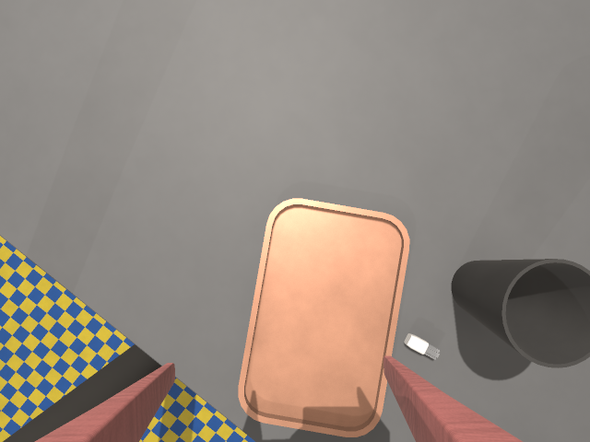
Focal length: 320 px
**Question:** the depth at the plug at (421, 346)? No need to be exact.
**Answer:** 35 centimeters.

**Question:** The cup at (532, 306): less than 10 centimeters from camera? Return a boolean.
**Answer:** False

**Question:** Would the tray at (324, 318) be more than 18 centimeters from the camera in this shot? Return a boolean.
**Answer:** True

